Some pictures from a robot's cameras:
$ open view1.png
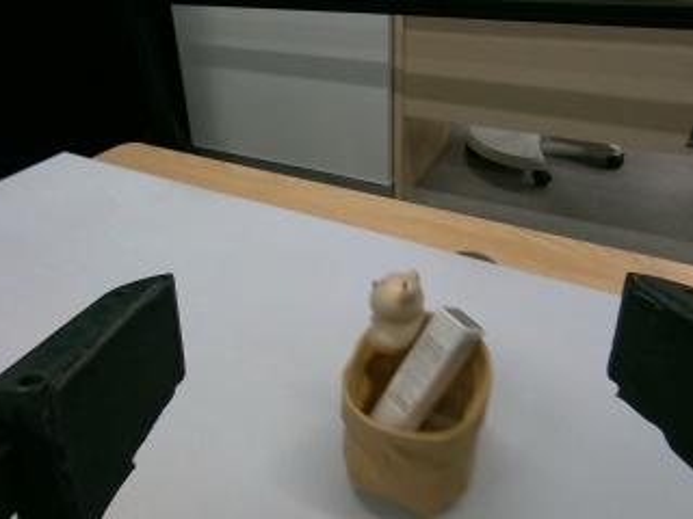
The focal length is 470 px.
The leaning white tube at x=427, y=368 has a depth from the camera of 8.7 in.
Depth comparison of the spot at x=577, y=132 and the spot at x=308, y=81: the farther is the spot at x=308, y=81.
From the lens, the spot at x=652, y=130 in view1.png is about 46.0 in away.
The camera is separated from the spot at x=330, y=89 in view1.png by 59.7 in.
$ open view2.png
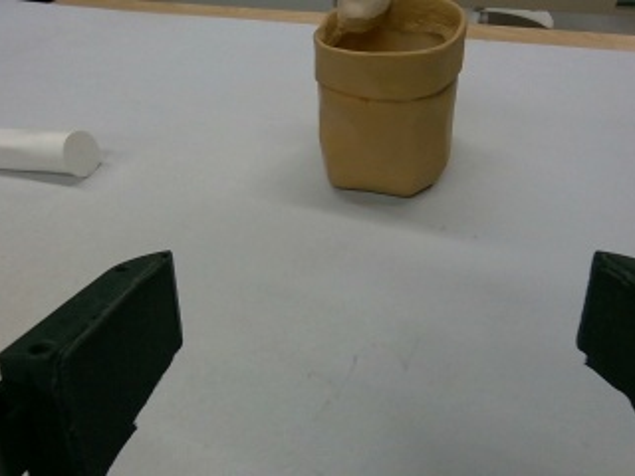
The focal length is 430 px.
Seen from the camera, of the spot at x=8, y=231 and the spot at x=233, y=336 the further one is the spot at x=8, y=231.
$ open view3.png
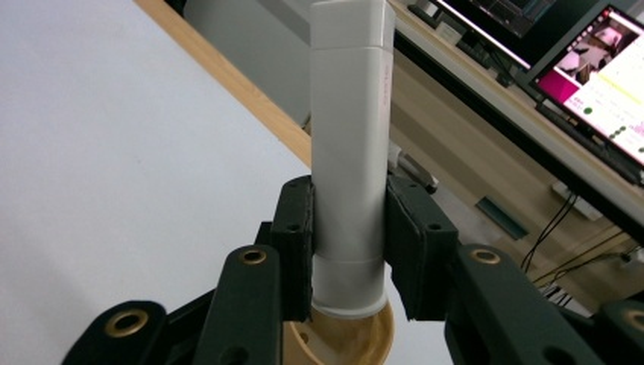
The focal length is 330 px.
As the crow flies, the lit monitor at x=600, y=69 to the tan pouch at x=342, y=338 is 64.4 in.
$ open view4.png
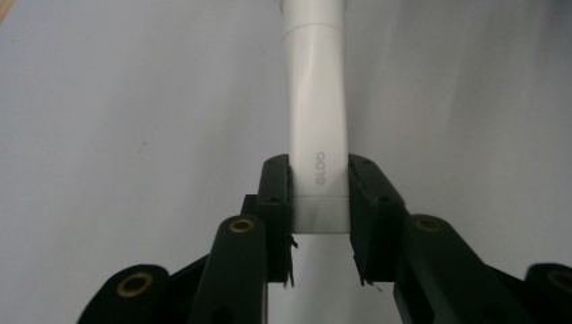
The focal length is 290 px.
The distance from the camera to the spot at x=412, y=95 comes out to 7.6 in.
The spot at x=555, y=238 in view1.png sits 17.7 in from the camera.
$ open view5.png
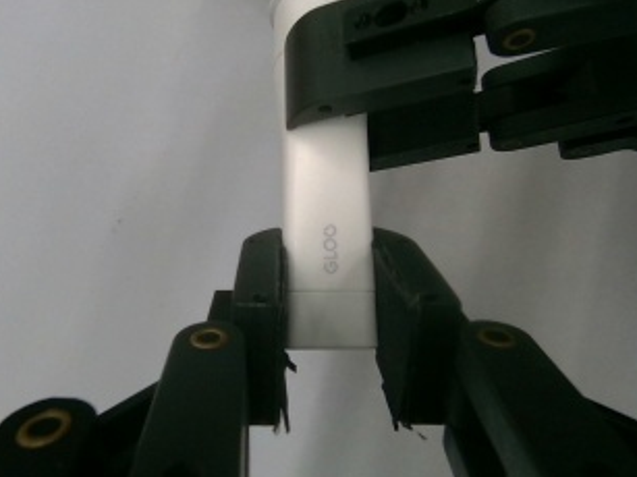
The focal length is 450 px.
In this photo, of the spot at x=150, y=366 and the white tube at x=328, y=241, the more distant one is the spot at x=150, y=366.
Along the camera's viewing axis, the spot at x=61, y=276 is 9.1 in out.
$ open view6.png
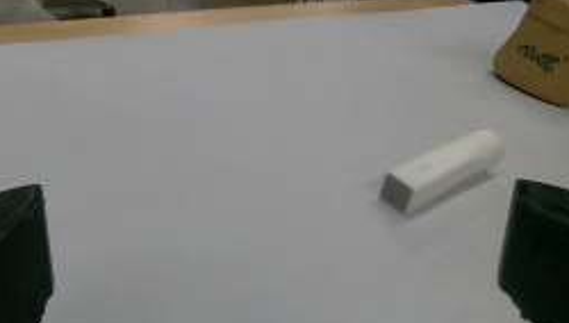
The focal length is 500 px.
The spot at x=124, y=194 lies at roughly 9.8 in from the camera.
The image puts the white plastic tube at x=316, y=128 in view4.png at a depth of 3.4 in.
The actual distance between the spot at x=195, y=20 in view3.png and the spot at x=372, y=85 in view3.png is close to 74.4 in.
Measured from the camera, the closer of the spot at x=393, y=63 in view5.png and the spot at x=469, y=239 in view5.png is the spot at x=393, y=63 in view5.png.
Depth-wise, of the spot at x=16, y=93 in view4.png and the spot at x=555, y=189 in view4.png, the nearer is the spot at x=555, y=189 in view4.png.
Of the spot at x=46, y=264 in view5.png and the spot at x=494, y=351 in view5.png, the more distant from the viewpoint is the spot at x=46, y=264 in view5.png.
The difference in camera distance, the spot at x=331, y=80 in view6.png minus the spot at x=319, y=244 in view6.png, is 6.2 in.
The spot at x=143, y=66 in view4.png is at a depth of 8.8 in.
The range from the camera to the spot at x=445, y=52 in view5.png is 3.2 in.
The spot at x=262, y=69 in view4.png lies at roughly 8.3 in from the camera.
